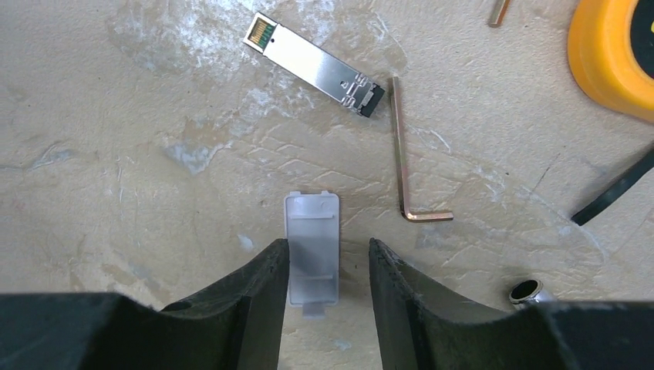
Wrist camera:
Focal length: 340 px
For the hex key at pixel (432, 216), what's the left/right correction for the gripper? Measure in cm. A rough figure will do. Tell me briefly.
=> 4cm to the right, roughly.
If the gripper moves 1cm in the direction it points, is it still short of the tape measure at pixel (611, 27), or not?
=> yep
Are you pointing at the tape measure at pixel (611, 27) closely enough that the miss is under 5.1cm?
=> nope
